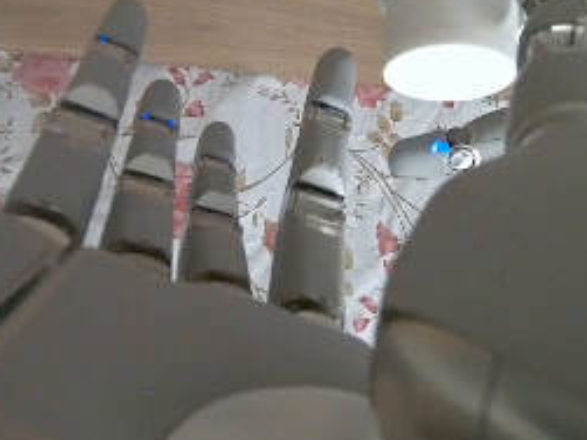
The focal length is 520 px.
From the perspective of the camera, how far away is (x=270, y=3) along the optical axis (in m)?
0.458

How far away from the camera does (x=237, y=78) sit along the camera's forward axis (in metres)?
0.589

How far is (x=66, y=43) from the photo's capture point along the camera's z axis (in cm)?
51.0

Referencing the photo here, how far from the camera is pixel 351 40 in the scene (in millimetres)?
522

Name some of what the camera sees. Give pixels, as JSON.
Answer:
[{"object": "white cap", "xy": [454, 36]}]

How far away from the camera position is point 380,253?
60.5 cm

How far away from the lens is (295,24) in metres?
0.493

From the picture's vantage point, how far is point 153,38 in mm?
506
